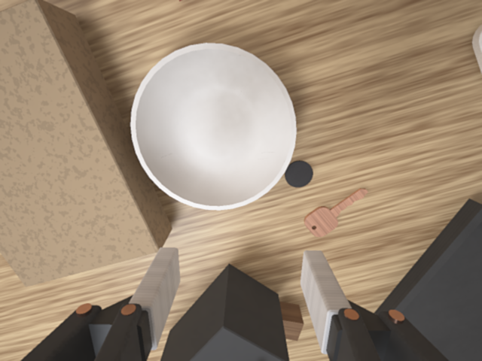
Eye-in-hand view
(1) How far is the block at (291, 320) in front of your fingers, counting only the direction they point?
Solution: approx. 67 mm
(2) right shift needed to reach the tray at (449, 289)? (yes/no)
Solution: yes
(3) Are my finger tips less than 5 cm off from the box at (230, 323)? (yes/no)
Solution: no
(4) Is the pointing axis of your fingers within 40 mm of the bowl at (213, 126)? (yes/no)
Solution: no
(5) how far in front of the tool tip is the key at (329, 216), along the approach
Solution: approx. 81 mm
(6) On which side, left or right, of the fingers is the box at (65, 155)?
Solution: left
